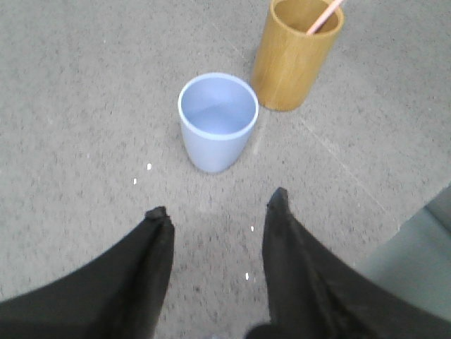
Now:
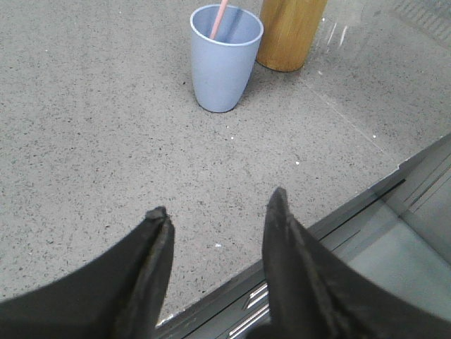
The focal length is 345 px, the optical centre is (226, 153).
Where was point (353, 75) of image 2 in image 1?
[359, 111]
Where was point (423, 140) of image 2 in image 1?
[428, 191]
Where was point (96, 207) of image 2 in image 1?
hidden
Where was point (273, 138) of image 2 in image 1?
hidden
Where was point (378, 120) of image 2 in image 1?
[382, 169]
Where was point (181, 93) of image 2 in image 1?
[174, 150]
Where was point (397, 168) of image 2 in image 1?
[398, 230]
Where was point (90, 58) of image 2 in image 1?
[79, 113]
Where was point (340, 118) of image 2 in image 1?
[342, 169]
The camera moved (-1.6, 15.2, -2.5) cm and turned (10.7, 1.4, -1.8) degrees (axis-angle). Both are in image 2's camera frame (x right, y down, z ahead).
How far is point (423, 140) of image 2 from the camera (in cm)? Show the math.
Match in image 1: (428, 191)
Lens distortion: small
With the camera's turn undone = (428, 191) rotated by (-10.7, -1.4, 1.8) degrees = (422, 264)
Parallax in y = 264 - 140 = 124 px
Pixels from centre = 264 - 153 = 111 px
Depth = (focal length * move down - pixels from centre * move ahead) / parallax = (345 * 15.2 - 111 * (-2.5)) / 124 = (5244 - (-277.5)) / 124 = 5521.5 / 124 = 44.5 cm
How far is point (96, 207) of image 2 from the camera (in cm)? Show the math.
Match in image 1: hidden, so can't triangulate
Depth by eye ~ 32.8 cm
